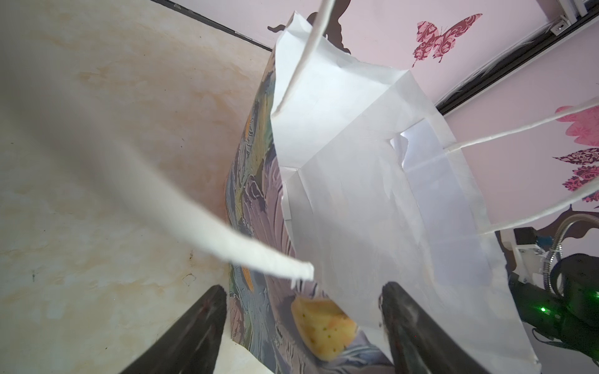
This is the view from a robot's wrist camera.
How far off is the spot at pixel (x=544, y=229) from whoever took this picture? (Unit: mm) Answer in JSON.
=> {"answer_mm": 597}
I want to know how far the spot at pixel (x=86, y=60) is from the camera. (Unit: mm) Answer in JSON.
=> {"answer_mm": 309}
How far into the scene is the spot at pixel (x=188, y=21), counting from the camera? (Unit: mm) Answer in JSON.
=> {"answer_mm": 431}
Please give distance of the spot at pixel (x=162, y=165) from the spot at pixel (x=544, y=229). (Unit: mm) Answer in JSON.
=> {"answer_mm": 955}
